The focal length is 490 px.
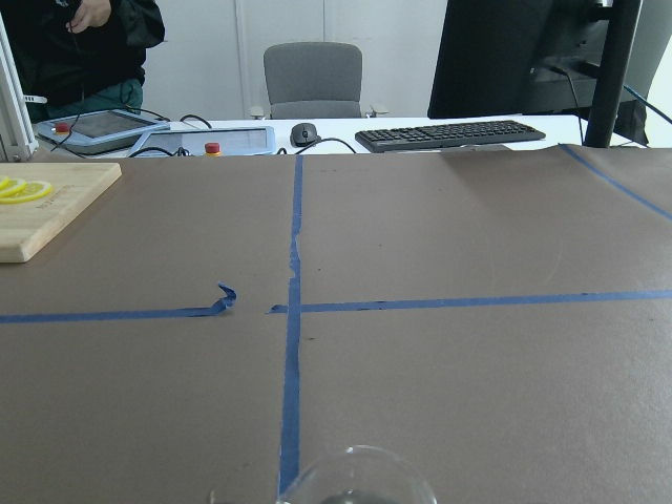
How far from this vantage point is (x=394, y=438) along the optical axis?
10.32 inches

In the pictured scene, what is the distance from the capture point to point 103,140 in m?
1.064

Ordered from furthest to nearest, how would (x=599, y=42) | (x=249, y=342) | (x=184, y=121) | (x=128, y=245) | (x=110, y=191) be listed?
(x=184, y=121), (x=599, y=42), (x=110, y=191), (x=128, y=245), (x=249, y=342)

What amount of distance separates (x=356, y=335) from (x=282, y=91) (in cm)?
200.1

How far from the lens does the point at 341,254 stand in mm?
447

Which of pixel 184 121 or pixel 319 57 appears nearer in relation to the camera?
pixel 184 121

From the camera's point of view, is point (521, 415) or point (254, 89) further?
point (254, 89)

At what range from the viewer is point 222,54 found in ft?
7.846

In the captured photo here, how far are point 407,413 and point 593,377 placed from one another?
0.407 feet

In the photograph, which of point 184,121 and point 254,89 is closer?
point 184,121

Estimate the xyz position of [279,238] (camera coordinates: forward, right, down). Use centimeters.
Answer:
(47.5, -5.6, -1.1)

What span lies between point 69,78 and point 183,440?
5.000ft

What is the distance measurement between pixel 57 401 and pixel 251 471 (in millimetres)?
130

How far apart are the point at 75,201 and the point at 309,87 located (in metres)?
1.807

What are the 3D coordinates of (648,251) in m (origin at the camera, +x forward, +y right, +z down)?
(0.455, 0.292, 0.001)

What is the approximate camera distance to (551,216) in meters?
0.523

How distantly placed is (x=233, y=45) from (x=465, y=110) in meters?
1.913

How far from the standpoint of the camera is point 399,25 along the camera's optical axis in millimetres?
2419

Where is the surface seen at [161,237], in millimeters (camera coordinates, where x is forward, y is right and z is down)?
(476, -173, -12)

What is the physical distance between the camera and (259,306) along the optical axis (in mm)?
373

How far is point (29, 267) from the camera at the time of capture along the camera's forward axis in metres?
0.423

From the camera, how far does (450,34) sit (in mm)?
706

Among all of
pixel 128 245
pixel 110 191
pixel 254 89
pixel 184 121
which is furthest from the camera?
pixel 254 89
